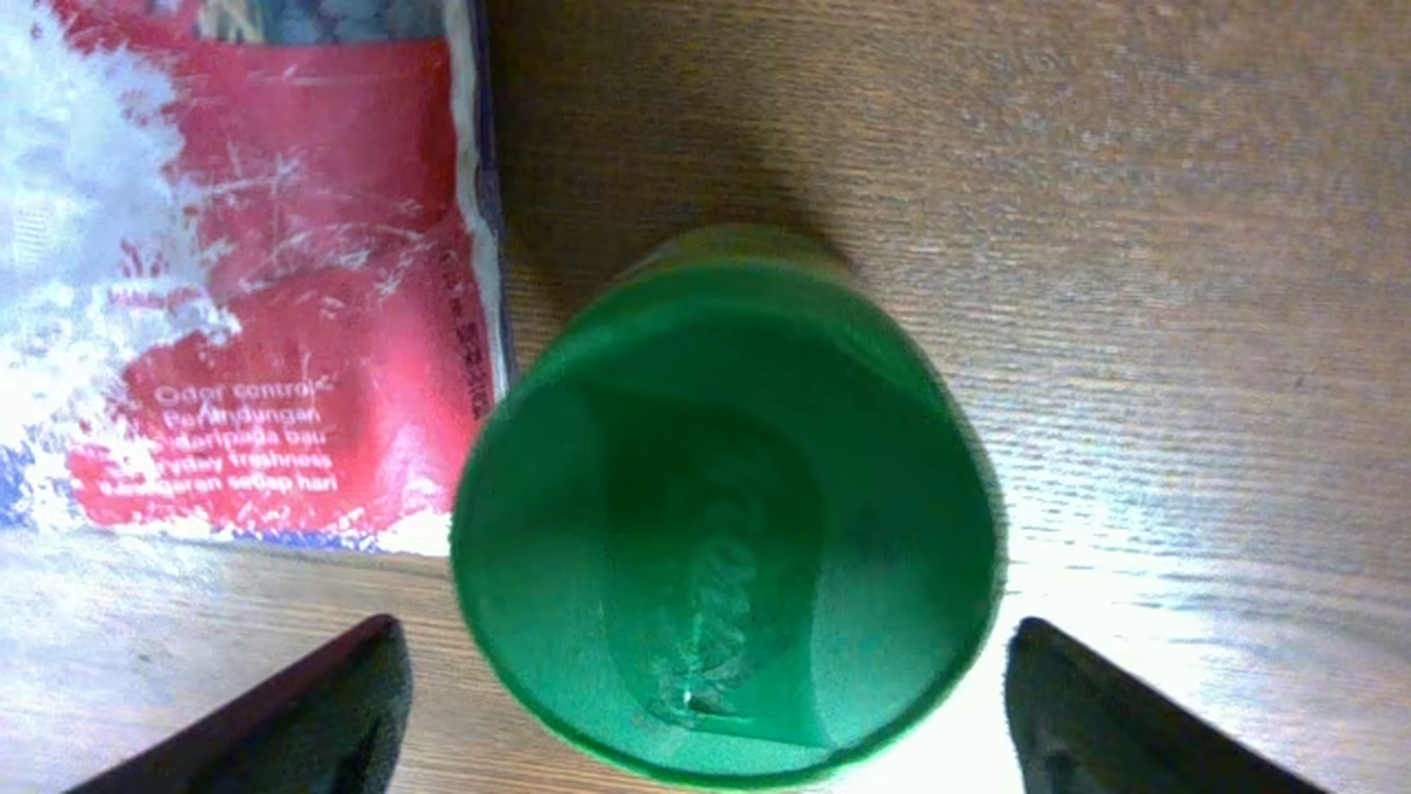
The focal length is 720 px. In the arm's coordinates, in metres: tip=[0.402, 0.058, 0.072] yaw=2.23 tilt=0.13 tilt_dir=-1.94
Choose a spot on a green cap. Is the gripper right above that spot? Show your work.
Green cap: pixel (728, 561)
Spot straight below the gripper: (697, 657)
Gap right in the image ~ 0.003 m
Gap up in the image ~ 0.020 m
Image right, in the arm's axes = (cos(yaw), sin(yaw)) = (cos(2.23), sin(2.23)) = (-0.612, 0.790)
Image up, in the arm's axes = (-sin(yaw), cos(yaw)) = (-0.790, -0.612)
Move = gap right * image right + gap up * image up = 0.003 * (-0.612, 0.790) + 0.020 * (-0.790, -0.612) = (-0.018, -0.010) m
Target = tip + move = (0.402, 0.058) + (-0.018, -0.010) = (0.384, 0.048) m
Length of the move = sqrt((-0.018)**2 + (-0.010)**2) = 0.021 m
Lined up (within 0.02 m)? 0.021 >= 0.02, so no
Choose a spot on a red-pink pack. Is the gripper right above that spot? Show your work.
Red-pink pack: pixel (243, 263)
Spot straight below the gripper: (697, 657)
Gap right in the image ~ -0.067 m
Gap up in the image ~ 0.049 m
Image right, in the arm's axes = (cos(yaw), sin(yaw)) = (cos(2.23), sin(2.23)) = (-0.612, 0.790)
Image up, in the arm's axes = (-sin(yaw), cos(yaw)) = (-0.790, -0.612)
Move = gap right * image right + gap up * image up = -0.067 * (-0.612, 0.790) + 0.049 * (-0.790, -0.612) = (0.002, -0.083) m
Target = tip + move = (0.402, 0.058) + (0.002, -0.083) = (0.404, -0.025) m
Length of the move = sqrt(0.002**2 + (-0.083)**2) = 0.083 m
Lined up (within 0.02 m)? 0.083 >= 0.02, so no
